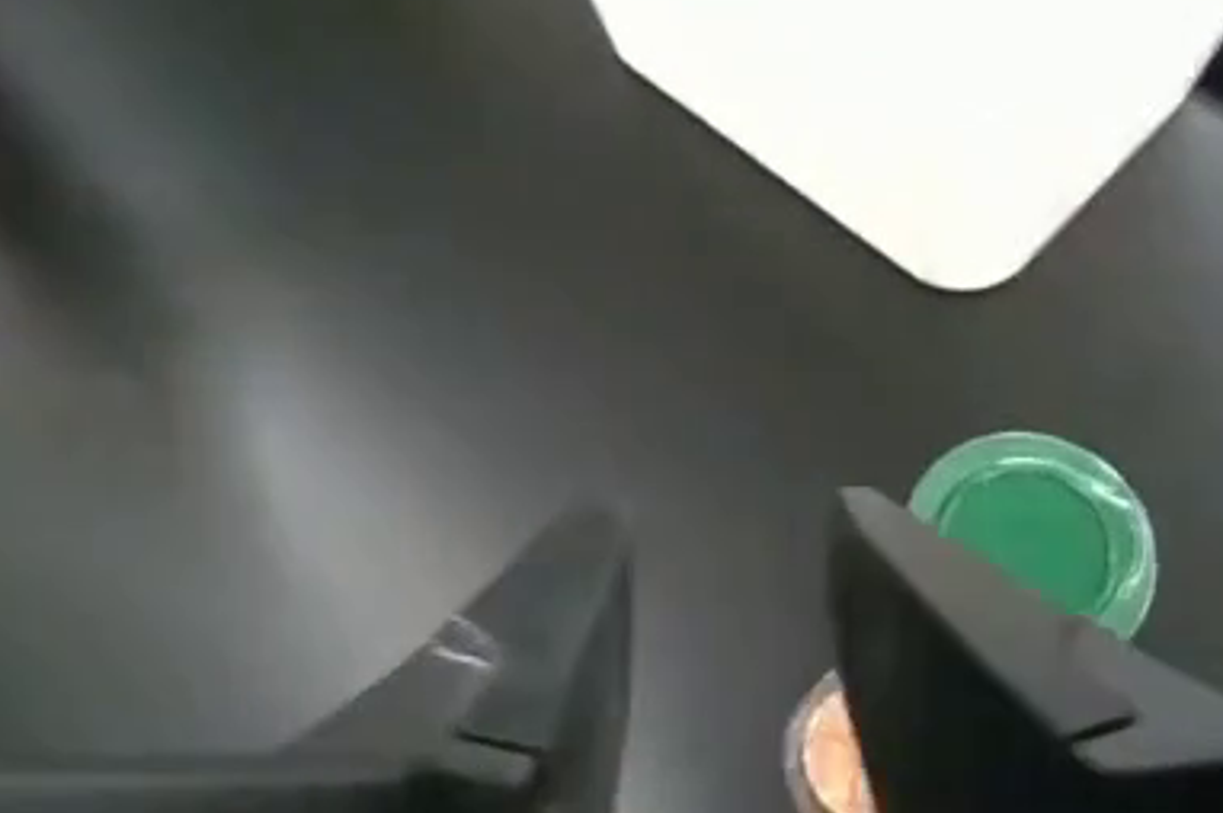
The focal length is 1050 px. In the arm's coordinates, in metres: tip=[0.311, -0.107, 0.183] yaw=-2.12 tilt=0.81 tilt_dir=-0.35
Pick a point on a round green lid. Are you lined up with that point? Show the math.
Round green lid: at (1022, 497)
Where the gripper would land if it went straight down: (833, 728)
Error right in the image ≈ 0.041 m
Error up in the image ≈ 0.030 m
Image right, in the arm's axes = (cos(yaw), sin(yaw)) = (cos(-2.12), sin(-2.12)) = (-0.522, -0.853)
Image up, in the arm's axes = (-sin(yaw), cos(yaw)) = (0.853, -0.522)
Move = error right × image right + error up × image up = 0.041 × (-0.522, -0.853) + 0.030 × (0.853, -0.522) = (0.004, -0.051) m
Goal = tip + move = (0.311, -0.107) + (0.004, -0.051) = (0.315, -0.158) m
Length of the move = √(0.004² + (-0.051)²) = 0.051 m
Lined up (within 0.02 m)? 0.051 ≥ 0.02, so no
